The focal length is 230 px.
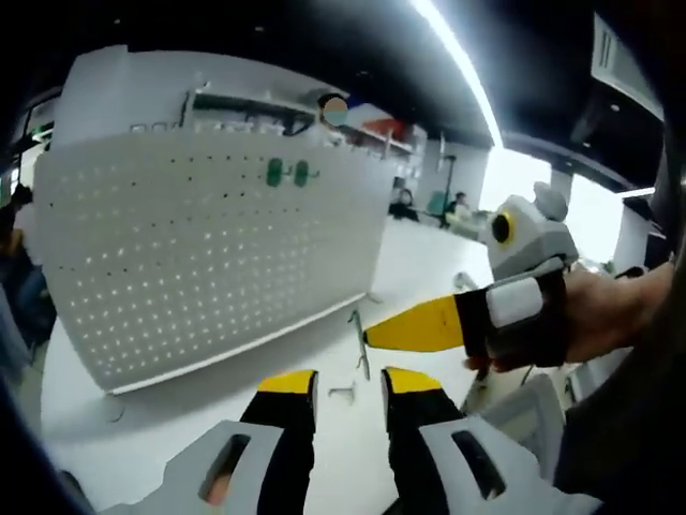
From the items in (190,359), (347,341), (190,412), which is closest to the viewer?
(190,412)

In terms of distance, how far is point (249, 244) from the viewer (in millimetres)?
324

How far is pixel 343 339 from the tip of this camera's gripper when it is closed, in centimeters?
36.0

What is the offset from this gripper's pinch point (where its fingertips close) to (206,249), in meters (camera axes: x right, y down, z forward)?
(-0.190, -0.068, 0.148)

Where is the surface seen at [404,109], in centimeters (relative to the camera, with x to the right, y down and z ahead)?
(114.1, -295.1, 360.3)

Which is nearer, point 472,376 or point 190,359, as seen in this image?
point 190,359

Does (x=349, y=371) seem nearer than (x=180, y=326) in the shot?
No

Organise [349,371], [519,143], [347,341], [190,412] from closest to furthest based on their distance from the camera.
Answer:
[190,412]
[349,371]
[347,341]
[519,143]

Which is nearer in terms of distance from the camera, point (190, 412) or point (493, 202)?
point (190, 412)

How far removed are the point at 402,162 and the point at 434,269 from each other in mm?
3912

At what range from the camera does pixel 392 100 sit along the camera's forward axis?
129.38 inches

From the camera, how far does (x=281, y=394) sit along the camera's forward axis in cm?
8.0

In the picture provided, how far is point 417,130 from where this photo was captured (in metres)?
4.35

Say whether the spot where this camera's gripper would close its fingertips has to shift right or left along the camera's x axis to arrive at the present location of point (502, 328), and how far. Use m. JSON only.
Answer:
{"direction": "right", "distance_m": 0.082}

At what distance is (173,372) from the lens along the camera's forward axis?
269 millimetres

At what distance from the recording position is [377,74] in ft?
8.28

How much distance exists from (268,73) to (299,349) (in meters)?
3.14

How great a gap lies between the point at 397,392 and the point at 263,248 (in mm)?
314

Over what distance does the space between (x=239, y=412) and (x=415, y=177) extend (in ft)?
16.91

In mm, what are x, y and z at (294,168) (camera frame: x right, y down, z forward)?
(-82, -148, 334)

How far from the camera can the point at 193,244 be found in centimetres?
25.5

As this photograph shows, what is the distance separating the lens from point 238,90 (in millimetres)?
1892

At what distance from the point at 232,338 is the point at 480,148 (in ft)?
18.61

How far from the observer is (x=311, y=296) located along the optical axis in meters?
0.48

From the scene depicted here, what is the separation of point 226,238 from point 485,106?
3.75 meters

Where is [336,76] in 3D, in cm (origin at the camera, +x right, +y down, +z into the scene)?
(-14.7, -279.7, 259.9)

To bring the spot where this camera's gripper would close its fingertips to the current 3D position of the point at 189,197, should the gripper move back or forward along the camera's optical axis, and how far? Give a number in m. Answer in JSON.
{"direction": "forward", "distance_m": 0.105}
